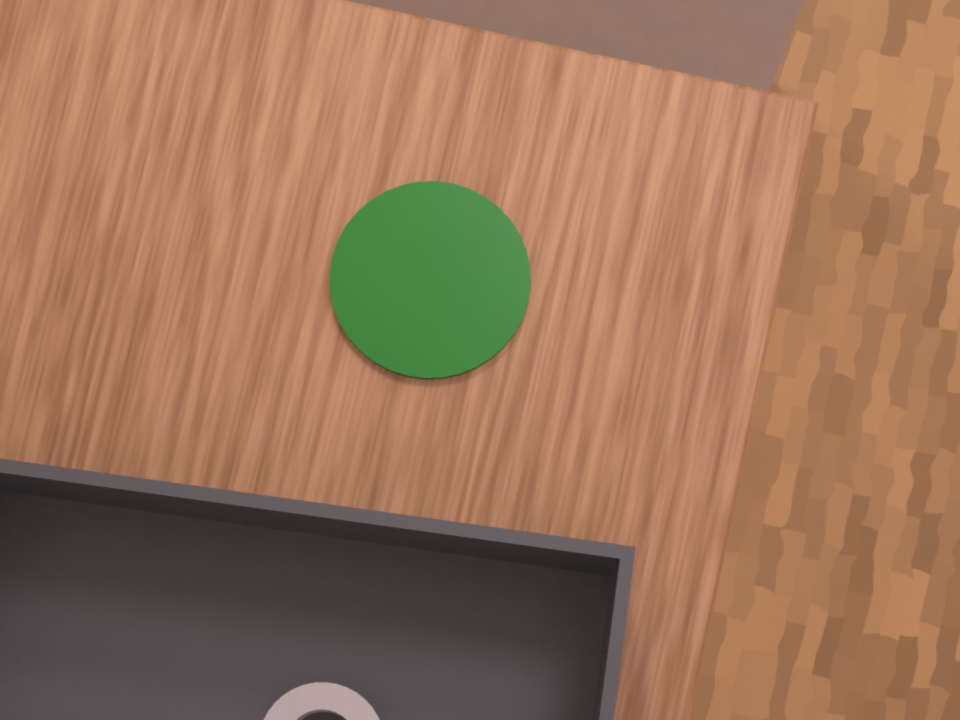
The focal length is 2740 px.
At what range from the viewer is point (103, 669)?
1.219 m

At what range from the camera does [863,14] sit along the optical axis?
2.061 meters

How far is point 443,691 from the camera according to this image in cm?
121.8

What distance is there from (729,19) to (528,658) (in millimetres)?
766

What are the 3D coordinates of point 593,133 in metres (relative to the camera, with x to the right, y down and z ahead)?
(0.053, -0.105, 1.268)

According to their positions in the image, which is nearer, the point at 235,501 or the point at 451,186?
the point at 235,501

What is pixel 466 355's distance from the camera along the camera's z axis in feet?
4.083

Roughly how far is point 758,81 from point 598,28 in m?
0.129

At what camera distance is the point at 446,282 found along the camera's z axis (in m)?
1.251

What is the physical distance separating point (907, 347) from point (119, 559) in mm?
925

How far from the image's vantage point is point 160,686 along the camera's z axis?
121.8 cm

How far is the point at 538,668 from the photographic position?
122.0 cm

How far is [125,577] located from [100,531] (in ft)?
0.078

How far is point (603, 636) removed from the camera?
1.223 m

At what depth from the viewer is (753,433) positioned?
78.85 inches

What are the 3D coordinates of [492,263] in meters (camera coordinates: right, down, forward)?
(0.006, -0.044, 1.252)

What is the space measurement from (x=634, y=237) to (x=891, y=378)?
790 mm

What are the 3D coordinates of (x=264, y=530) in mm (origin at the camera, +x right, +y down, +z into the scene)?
(-97, 77, 1231)

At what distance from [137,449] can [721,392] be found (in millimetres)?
267
